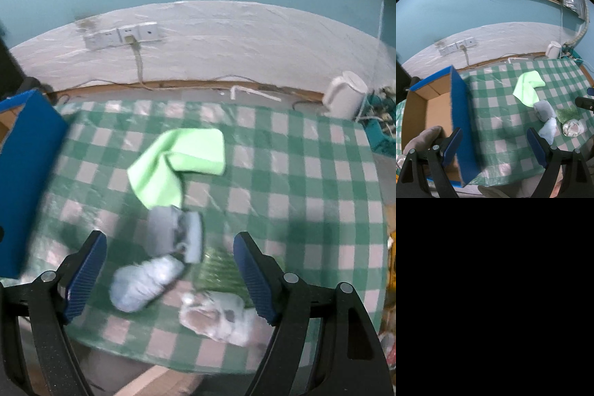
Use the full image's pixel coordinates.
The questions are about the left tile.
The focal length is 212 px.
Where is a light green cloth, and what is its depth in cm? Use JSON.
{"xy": [178, 161], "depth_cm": 29.2}
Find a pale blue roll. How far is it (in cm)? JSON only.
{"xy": [143, 283], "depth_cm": 21.1}
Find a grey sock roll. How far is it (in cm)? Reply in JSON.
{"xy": [164, 229], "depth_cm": 24.2}
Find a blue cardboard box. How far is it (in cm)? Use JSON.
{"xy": [18, 178], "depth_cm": 26.8}
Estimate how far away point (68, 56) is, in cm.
80.1
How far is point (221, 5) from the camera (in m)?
0.522
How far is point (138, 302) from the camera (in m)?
0.207
